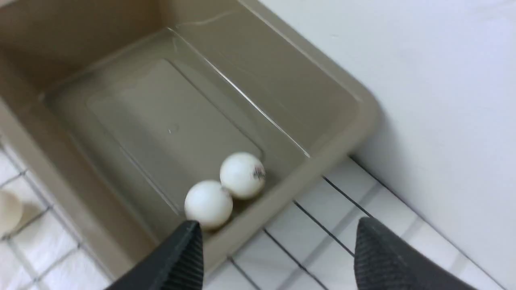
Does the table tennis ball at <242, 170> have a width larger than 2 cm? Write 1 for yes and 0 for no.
1
